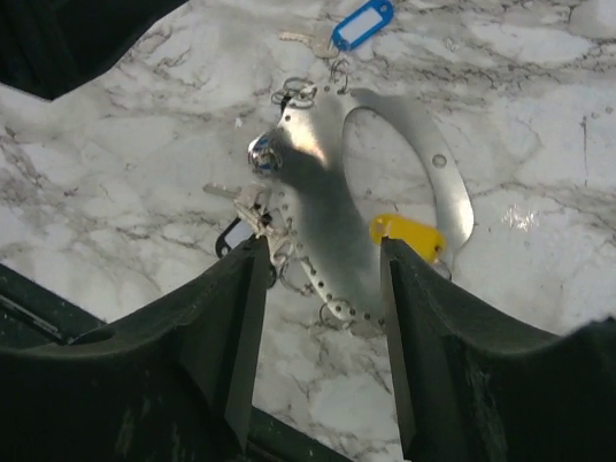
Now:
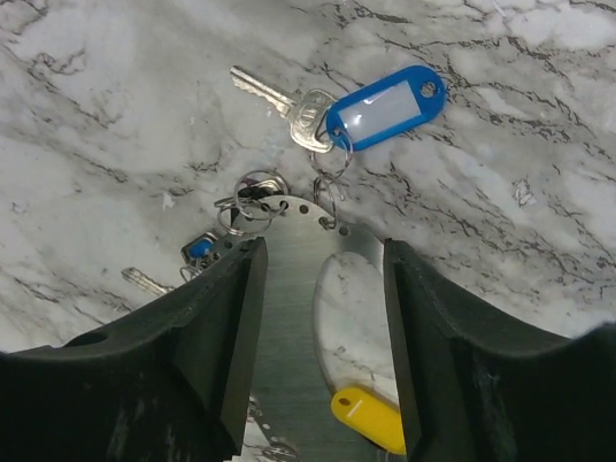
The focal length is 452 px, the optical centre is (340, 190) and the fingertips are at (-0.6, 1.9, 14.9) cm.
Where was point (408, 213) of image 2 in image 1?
[390, 77]
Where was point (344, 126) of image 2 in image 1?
[342, 38]
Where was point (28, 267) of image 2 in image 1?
[129, 213]
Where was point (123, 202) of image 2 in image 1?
[207, 134]
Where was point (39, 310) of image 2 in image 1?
[131, 252]
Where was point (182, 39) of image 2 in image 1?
[247, 25]
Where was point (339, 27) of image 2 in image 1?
out of view
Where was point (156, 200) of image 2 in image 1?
[230, 125]
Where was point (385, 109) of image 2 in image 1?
[363, 22]
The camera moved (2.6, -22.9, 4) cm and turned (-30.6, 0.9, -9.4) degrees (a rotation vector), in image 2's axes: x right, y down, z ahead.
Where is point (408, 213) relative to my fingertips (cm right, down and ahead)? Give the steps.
In image 1: (390, 77)
Lens distortion: small
Without the rotation = (390, 77) rotated by (30.6, -0.9, 9.4) degrees = (448, -239)
Disparity in y = -239 − 213 = -452 px
Pixels from centre = -239 − 190 = -429 px
Depth = (focal length × move down − pixels from centre × move ahead) ÷ disparity = (452 × (-22.9) − (-429) × 4) ÷ (-452) = (-10350.8 − (-1716)) ÷ (-452) = -8634.8 ÷ (-452) = 19.1 cm
Right of the camera = (x − centre x) × depth ÷ focal length = (408 − 340) × 19.1 ÷ 452 = 2.9 cm
Down from the camera = (y − centre y) × depth ÷ focal length = (213 − 190) × 19.1 ÷ 452 = 1.0 cm
From the fingertips = (right, down, depth) − fingertips = (2.9, 1.0, 19.1) − (-0.6, 1.9, 14.9) = (3.5, -0.9, 4.2) cm
Between the fingers? no
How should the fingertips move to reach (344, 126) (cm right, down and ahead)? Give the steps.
In image 1: (342, 38)
Lens distortion: small
Without the rotation = (342, 38) rotated by (30.6, -0.9, 9.4) degrees = (396, -328)
Disparity in y = -328 − 126 = -454 px
Pixels from centre = -328 − 190 = -518 px
Depth = (focal length × move down − pixels from centre × move ahead) ÷ disparity = (452 × (-22.9) − (-518) × 4) ÷ (-454) = (-10350.8 − (-2072)) ÷ (-454) = -8278.8 ÷ (-454) = 18.2 cm
Right of the camera = (x − centre x) × depth ÷ focal length = (344 − 340) × 18.2 ÷ 452 = 0.2 cm
Down from the camera = (y − centre y) × depth ÷ focal length = (126 − 190) × 18.2 ÷ 452 = -2.6 cm
From the fingertips = (right, down, depth) − fingertips = (0.2, -2.6, 18.2) − (-0.6, 1.9, 14.9) = (0.8, -4.5, 3.3) cm
Between the fingers? no
